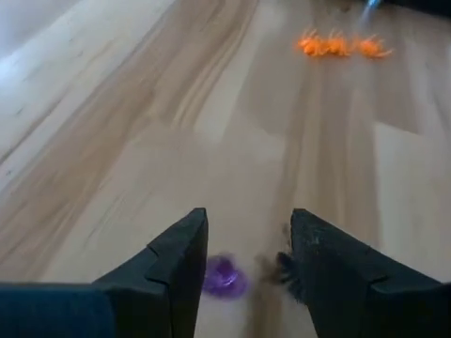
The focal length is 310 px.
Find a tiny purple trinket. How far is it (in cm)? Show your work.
Pixel: (225, 276)
Opposite edges: (225, 254), (225, 299)
Size in pixels = 299 − 254 = 45 px
Real size ≈ 1.7 cm
Distance = focal length × real size ÷ size in pixels = 310 × 1.7 ÷ 45 = 11.7 cm
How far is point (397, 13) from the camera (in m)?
0.309
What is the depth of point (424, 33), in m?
0.292
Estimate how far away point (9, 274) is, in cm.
10.8
